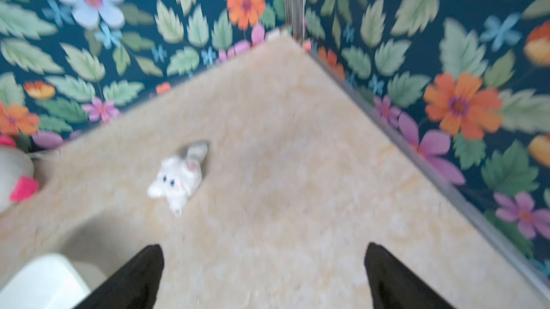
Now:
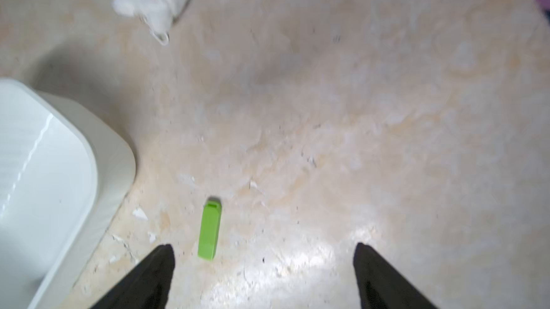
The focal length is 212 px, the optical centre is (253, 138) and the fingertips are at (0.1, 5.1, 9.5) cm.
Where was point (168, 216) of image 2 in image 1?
out of view
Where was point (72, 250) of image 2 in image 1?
out of view
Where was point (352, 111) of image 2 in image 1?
[324, 273]
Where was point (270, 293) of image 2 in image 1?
out of view
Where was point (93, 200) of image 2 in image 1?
out of view
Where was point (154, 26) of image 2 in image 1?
[173, 205]
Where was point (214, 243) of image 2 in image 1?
out of view
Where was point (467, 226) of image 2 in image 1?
out of view
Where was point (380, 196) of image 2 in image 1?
out of view
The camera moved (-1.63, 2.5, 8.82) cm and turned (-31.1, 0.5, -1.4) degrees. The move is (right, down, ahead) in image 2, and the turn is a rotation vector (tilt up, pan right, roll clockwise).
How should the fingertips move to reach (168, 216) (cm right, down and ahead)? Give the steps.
In image 1: out of view, so can't triangulate
Estimated depth ≈ 24.8 cm
Right of the camera ≈ -10.0 cm
Down from the camera ≈ 8.5 cm
From the fingertips = (right, down, depth) - fingertips = (-10.0, 8.5, 24.8) - (0.1, 5.1, 9.5) = (-10.1, 3.4, 15.3) cm
If I closed now, would that point be between the fingertips? no
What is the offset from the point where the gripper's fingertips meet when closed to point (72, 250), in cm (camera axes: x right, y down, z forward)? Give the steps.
In image 1: out of view, so can't triangulate
Estimated depth ≈ 19.9 cm
Right of the camera ≈ -17.1 cm
Down from the camera ≈ 9.9 cm
From the fingertips = (right, down, depth) - fingertips = (-17.1, 9.9, 19.9) - (0.1, 5.1, 9.5) = (-17.2, 4.8, 10.4) cm
If I closed now, would that point be between the fingertips? no
